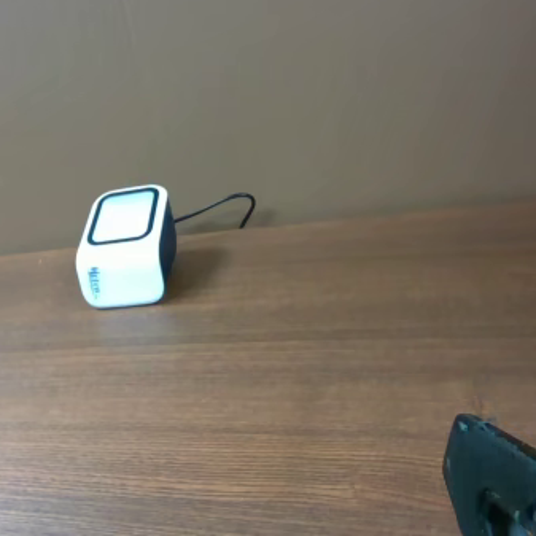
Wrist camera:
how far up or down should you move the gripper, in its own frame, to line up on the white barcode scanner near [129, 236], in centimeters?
Down by 13.4 centimeters.

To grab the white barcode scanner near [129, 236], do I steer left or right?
Left.

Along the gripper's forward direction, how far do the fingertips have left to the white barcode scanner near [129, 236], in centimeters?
40.7 centimeters.

